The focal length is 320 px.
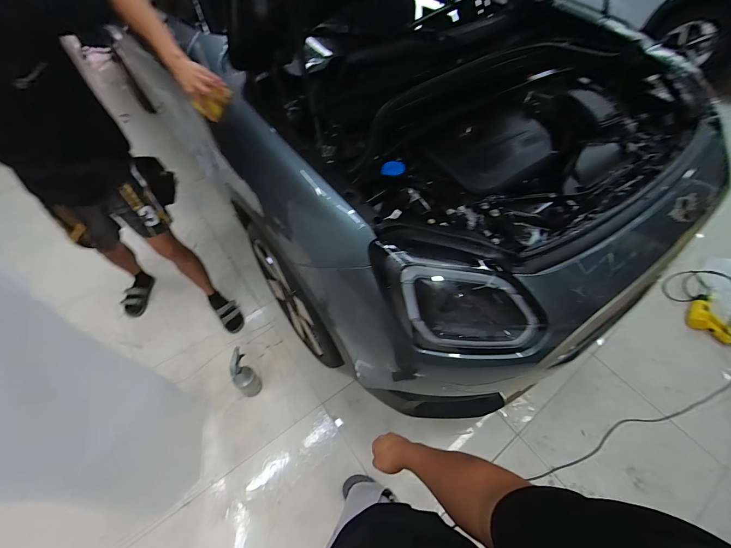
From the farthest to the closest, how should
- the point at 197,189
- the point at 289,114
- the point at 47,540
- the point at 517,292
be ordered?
1. the point at 197,189
2. the point at 47,540
3. the point at 289,114
4. the point at 517,292

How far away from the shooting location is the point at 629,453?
3.957ft

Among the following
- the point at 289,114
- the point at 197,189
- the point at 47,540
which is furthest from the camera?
the point at 197,189

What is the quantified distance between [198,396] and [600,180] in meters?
1.710

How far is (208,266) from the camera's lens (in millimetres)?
1782

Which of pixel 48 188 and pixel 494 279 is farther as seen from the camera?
pixel 48 188

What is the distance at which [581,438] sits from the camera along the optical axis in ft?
4.064

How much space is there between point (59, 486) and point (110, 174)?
3.748 ft

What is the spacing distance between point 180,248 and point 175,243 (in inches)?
1.39

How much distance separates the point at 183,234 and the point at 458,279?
173.5 cm

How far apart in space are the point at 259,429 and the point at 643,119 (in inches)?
83.62

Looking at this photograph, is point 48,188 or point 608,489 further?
point 608,489

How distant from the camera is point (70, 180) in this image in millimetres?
1004

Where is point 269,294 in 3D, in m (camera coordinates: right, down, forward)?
(-0.503, 0.108, 1.646)

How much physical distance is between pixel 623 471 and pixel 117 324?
87.90 inches

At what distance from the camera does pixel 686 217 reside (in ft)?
3.042

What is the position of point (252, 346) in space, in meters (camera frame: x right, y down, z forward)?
(-0.529, 0.338, 1.472)

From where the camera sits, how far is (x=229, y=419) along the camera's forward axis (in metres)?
1.320

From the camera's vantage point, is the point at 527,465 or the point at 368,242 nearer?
the point at 368,242

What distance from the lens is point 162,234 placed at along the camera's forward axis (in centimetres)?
119.3

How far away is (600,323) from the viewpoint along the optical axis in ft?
2.596

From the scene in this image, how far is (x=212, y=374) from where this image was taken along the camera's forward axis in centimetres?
139.8

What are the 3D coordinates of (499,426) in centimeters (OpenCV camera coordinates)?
(56.1, 64.2, 132.9)
